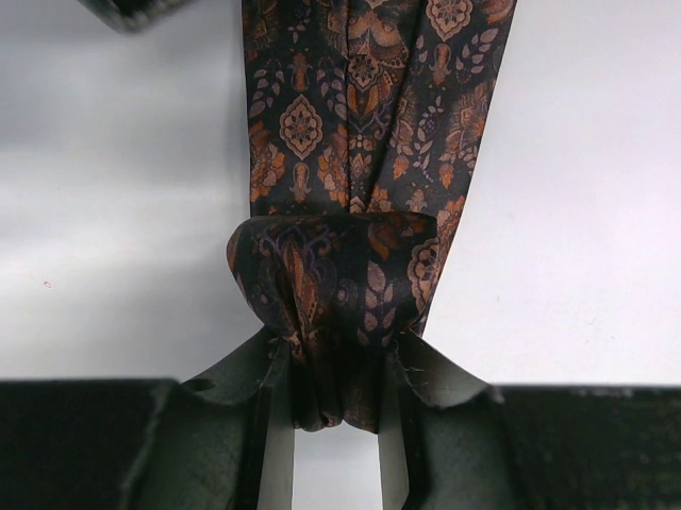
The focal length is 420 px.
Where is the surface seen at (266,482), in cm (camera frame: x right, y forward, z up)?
(-1.2, 6.7, -3.7)

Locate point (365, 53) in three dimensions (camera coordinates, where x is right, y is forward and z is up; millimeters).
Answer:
(8, 133, 68)

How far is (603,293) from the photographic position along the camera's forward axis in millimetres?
155

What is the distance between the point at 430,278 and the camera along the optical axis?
0.360ft

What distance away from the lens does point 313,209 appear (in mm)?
139

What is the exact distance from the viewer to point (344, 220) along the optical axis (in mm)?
113

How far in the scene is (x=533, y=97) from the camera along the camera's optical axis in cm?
14.6

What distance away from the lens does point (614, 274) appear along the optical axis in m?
0.15

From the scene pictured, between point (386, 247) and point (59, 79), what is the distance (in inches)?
5.03

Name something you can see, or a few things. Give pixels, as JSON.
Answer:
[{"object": "tie", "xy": [362, 128]}]

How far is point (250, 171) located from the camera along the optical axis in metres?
0.14

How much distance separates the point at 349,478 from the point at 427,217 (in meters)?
0.11

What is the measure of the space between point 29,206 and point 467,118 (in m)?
0.16

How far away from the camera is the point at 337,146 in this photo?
0.14 m

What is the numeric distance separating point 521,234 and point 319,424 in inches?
3.92

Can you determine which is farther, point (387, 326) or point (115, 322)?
point (115, 322)

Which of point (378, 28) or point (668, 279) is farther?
point (668, 279)
